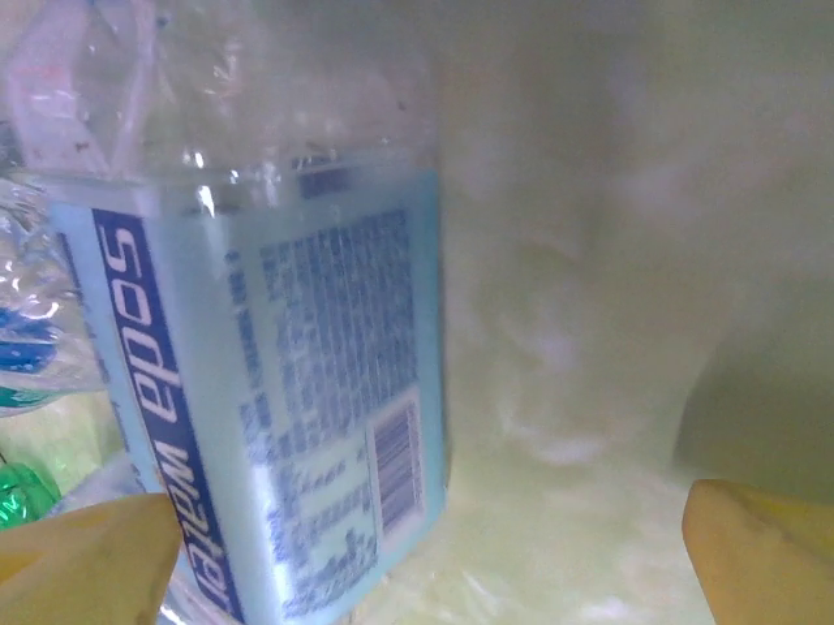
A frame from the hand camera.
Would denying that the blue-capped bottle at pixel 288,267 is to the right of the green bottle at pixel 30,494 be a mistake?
yes
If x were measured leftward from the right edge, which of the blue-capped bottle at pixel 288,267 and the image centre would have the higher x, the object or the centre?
the object
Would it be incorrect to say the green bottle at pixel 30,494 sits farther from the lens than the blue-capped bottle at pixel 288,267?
no
